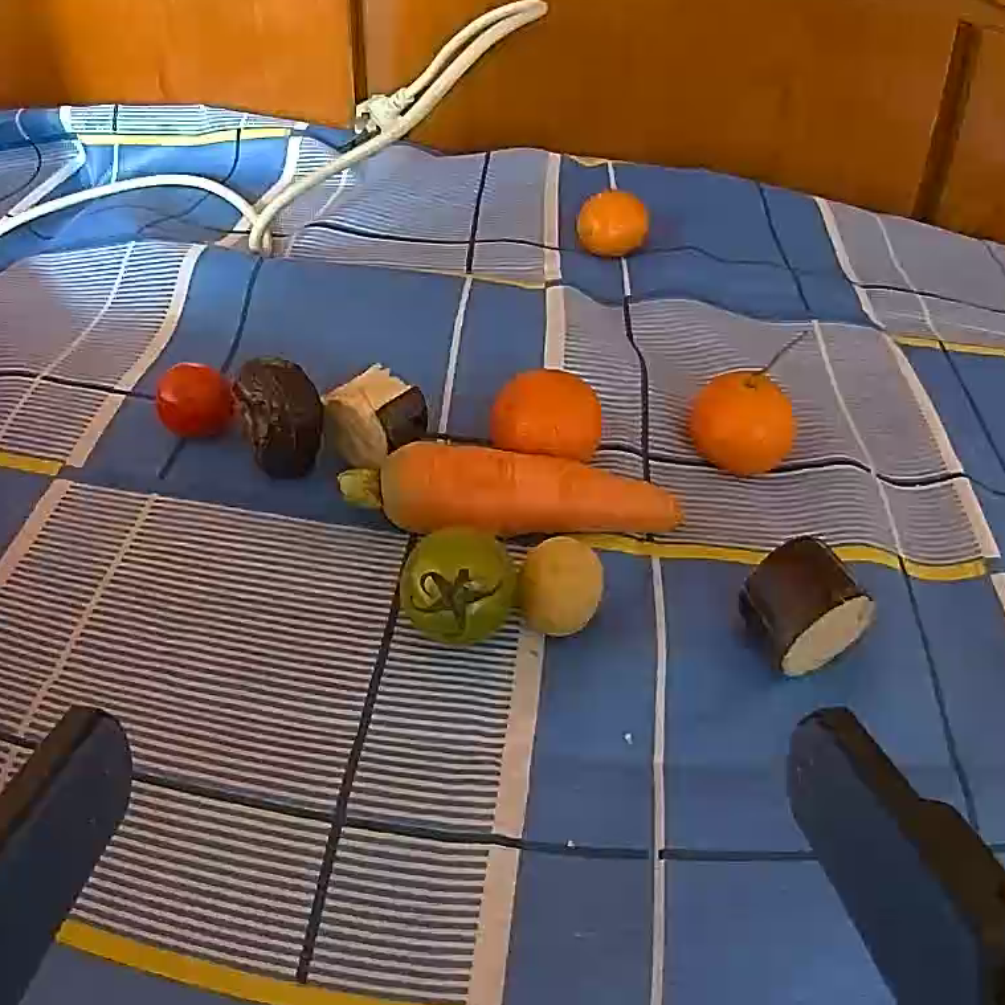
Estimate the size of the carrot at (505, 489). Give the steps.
Actual size ≈ 10.7 cm
Edges: (342, 485), (673, 495)
Size in the image = √((673 − 342)² + (495 − 485)²) = 331 px
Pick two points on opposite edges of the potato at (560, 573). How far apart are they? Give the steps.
Actual size ≈ 2.8 cm
Edges: (560, 536), (560, 634)
Size in the image = 634 − 536 = 98 px
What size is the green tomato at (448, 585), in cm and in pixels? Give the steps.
Actual size ≈ 3.1 cm
Edges: (400, 585), (515, 585)
Size in the image = 515 − 400 = 115 px
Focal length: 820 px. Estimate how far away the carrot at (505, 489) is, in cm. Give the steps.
Distance from the camera = focal length × actual size / size in the image = 820 × 10.7 / 331 = 26.5 cm
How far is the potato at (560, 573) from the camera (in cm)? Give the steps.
Distance from the camera = focal length × actual size / size in the image = 820 × 2.8 / 98 = 23.4 cm
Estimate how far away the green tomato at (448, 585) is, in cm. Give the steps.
Distance from the camera = focal length × actual size / size in the image = 820 × 3.1 / 115 = 22.1 cm
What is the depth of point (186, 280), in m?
0.356
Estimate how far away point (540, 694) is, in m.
0.216
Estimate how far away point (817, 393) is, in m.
0.320
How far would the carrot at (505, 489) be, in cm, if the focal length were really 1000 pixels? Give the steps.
Distance from the camera = focal length × actual size / size in the image = 1000 × 10.7 / 331 = 32.3 cm
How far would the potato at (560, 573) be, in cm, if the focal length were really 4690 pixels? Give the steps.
Distance from the camera = focal length × actual size / size in the image = 4690 × 2.8 / 98 = 134.0 cm
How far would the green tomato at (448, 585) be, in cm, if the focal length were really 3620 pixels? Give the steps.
Distance from the camera = focal length × actual size / size in the image = 3620 × 3.1 / 115 = 97.6 cm
